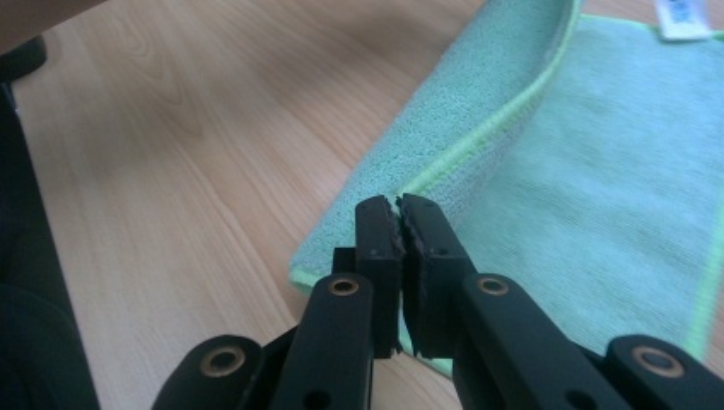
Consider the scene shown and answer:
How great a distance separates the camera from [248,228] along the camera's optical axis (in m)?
0.196

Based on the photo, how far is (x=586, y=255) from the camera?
167 mm

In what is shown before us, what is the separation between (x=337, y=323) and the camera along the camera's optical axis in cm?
6.1

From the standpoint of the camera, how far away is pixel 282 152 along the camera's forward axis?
8.69 inches

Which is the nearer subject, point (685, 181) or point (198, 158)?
point (685, 181)

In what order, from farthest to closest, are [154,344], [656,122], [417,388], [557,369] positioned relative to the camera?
[656,122], [154,344], [417,388], [557,369]

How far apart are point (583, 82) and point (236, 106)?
21.9cm

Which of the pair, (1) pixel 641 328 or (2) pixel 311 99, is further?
(2) pixel 311 99

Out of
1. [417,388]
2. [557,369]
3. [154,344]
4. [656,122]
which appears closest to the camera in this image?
[557,369]

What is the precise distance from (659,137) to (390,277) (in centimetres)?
20.0

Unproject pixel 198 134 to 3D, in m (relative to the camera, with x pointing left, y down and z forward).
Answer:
(0.105, -0.045, 0.238)

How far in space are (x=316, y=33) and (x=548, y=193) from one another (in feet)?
0.664

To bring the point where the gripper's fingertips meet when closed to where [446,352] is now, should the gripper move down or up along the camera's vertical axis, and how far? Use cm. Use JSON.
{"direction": "down", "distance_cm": 2.4}

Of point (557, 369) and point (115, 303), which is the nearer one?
point (557, 369)

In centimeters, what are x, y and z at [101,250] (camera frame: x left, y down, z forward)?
(14.1, 2.5, 20.0)

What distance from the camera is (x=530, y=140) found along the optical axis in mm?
204

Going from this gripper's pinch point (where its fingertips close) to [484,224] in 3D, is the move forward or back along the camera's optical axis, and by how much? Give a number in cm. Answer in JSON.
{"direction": "forward", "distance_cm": 6.8}

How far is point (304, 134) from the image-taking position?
227 millimetres

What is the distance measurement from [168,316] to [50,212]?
0.369ft

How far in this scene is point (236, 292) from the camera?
0.582 ft

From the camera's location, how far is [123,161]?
23.3cm

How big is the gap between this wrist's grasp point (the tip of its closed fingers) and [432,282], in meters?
0.041

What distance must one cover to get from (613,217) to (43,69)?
417 millimetres

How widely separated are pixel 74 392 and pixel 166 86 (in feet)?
0.656

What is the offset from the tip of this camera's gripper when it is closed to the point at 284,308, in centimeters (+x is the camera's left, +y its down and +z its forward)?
(4.4, 4.1, 5.9)

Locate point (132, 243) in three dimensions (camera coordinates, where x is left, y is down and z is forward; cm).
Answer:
(12.4, 2.1, 20.0)

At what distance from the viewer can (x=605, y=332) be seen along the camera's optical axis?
149 millimetres
